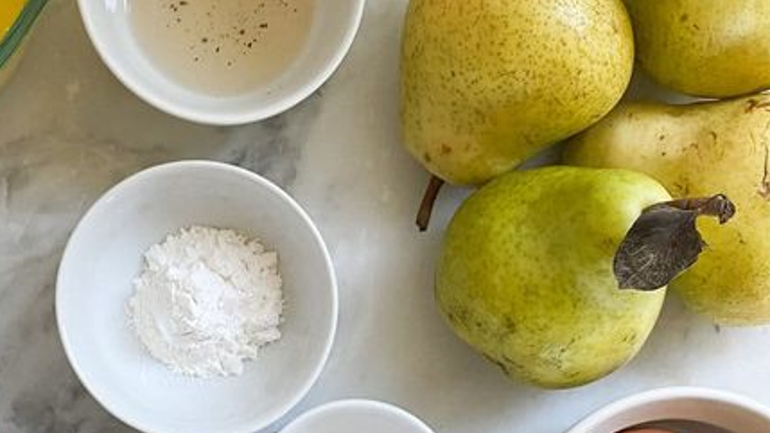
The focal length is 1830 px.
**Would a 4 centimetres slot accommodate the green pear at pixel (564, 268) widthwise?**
no

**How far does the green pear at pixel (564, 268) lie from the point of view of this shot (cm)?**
58.0 centimetres

